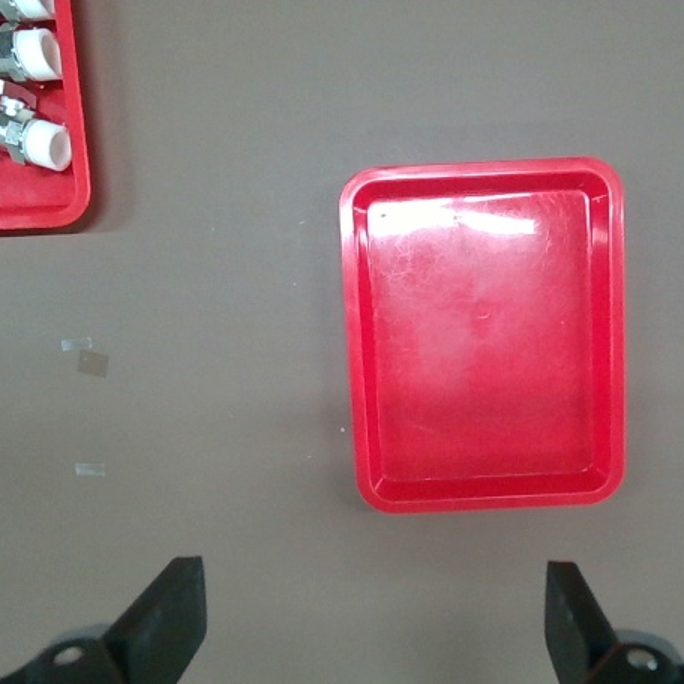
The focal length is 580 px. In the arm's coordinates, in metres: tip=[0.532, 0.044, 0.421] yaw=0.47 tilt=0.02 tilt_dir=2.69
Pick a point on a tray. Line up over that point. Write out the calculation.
Tray: at (483, 266)
Going straight down, the gripper lands at: (411, 381)
Gap right in the picture ≈ 0.073 m
Gap up in the picture ≈ 0.113 m
Picture right, in the arm's axes = (cos(yaw), sin(yaw)) = (cos(0.47), sin(0.47)) = (0.892, 0.453)
Picture up, in the arm's axes = (-sin(yaw), cos(yaw)) = (-0.453, 0.892)
Move = gap right * picture right + gap up * picture up = 0.073 * (0.892, 0.453) + 0.113 * (-0.453, 0.892) = (0.014, 0.134) m
Target = tip + move = (0.532, 0.044) + (0.014, 0.134) = (0.546, 0.178) m
Length of the move = sqrt(0.014^2 + 0.134^2) = 0.135 m
Already lined up (within 0.02 m)? 0.135 >= 0.02, so no
